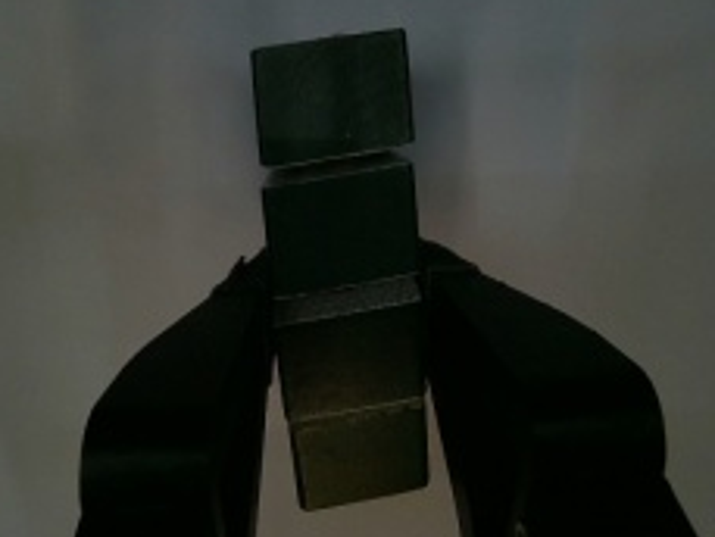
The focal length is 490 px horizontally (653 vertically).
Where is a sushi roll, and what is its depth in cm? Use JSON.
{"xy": [338, 107], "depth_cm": 9.6}
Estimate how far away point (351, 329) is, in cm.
9.9
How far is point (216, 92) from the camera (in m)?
0.152
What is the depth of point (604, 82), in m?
0.140
